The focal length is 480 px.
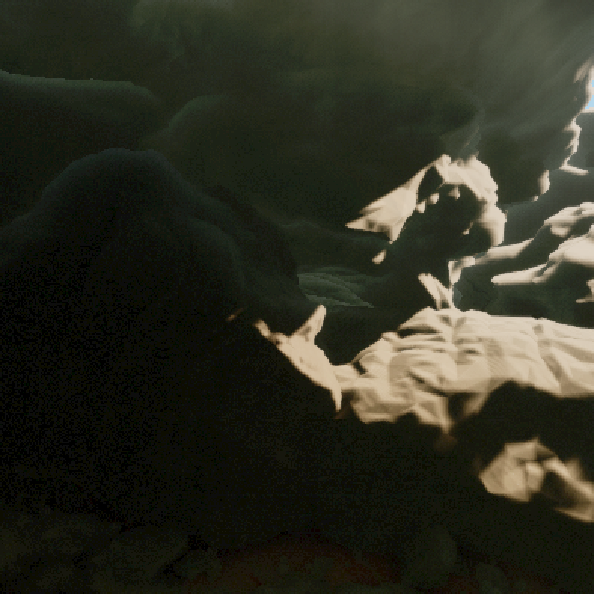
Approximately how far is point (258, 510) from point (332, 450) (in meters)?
2.59

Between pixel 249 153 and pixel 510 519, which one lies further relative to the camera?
pixel 249 153

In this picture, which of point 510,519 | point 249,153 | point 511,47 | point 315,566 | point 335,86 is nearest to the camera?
point 510,519

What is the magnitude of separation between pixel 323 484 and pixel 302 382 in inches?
112

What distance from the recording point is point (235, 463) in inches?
561

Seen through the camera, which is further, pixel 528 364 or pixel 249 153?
pixel 249 153

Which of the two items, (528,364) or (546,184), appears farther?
(546,184)

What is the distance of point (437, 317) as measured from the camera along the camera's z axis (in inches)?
691

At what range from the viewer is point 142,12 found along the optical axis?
24.3 meters

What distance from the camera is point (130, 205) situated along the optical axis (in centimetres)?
1193

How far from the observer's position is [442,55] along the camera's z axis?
752 inches

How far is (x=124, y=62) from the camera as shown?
2492 cm

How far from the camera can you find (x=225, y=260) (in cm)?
1254

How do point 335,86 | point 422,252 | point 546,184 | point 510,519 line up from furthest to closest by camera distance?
point 546,184, point 422,252, point 335,86, point 510,519

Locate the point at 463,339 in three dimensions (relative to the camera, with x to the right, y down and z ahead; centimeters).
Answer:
(545, 135, 1550)

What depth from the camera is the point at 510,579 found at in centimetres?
1272

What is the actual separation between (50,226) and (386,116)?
1146 cm

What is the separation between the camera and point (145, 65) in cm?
2465

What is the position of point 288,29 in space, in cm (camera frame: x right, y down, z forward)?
(-42, -1243, 2100)

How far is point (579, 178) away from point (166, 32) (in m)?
35.0

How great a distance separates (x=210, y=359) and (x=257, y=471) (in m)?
3.27

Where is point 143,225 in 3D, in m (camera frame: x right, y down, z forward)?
(-3.43, -1.71, 11.43)

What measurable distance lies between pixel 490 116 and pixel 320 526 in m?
24.1
